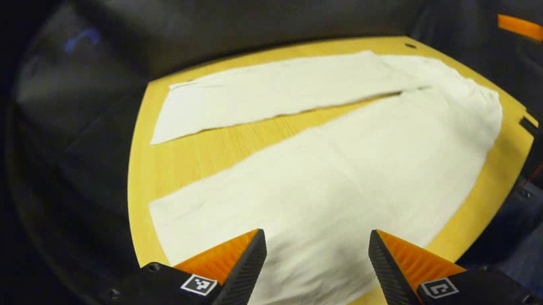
Estimate how far from the lens the yellow-tan wooden table seen at x=210, y=153 is. I need it in centimetres. A rough figure will do.
32 centimetres.
Which is closer: the spot at x=245, y=294, the spot at x=237, y=127?
The spot at x=245, y=294.
Which of the spot at x=389, y=174 or the spot at x=255, y=119 is the shorter distance from the camera?
The spot at x=389, y=174.
If I'm looking through this camera, how far away is the spot at x=239, y=272? I need it in centimetres. A rough figure will do.
9 centimetres.
